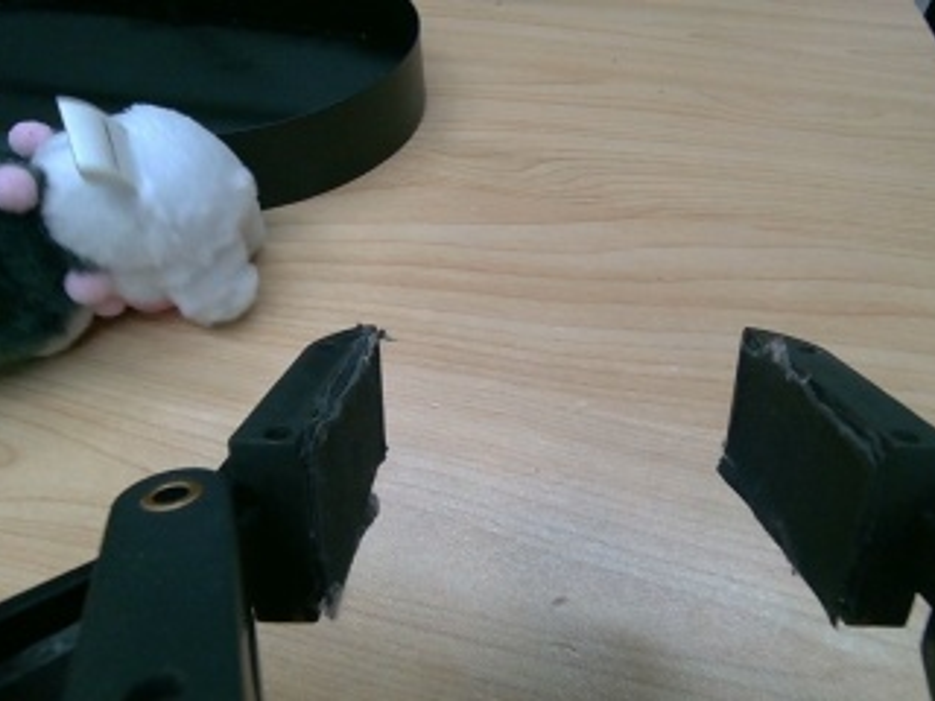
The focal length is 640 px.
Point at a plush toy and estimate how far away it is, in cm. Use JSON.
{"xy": [89, 220], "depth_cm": 15.4}
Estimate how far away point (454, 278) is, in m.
0.20
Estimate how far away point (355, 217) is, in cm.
21.7
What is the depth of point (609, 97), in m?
0.28
